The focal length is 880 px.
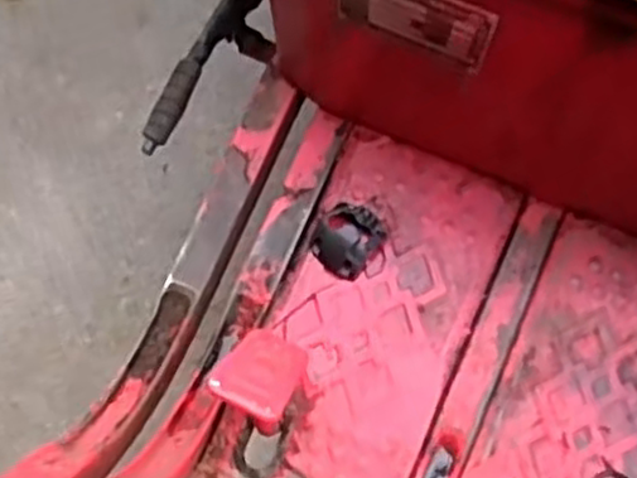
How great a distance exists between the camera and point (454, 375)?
2.667ft

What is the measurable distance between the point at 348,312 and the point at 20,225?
483mm

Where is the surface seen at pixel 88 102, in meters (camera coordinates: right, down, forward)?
(-0.285, -0.167, 1.113)

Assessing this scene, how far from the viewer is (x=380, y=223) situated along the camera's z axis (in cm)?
83.4

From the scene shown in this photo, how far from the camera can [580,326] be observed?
82.4cm

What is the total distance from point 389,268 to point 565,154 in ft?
0.667

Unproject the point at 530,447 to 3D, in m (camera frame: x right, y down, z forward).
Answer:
(0.198, 0.194, 0.802)

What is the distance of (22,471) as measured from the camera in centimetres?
64.6

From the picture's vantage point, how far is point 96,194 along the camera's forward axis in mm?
1111

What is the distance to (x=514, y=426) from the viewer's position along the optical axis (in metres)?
0.804

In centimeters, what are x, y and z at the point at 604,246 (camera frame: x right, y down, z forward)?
(27.0, 0.8, 82.8)

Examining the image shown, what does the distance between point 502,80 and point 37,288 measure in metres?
0.599

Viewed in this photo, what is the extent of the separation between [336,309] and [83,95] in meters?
0.485

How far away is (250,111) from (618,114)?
0.341 meters

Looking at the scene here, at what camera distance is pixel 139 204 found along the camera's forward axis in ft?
3.633

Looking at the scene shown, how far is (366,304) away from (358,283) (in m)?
0.022

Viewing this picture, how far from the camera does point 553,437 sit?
80.4 cm

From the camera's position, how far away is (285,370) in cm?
72.5
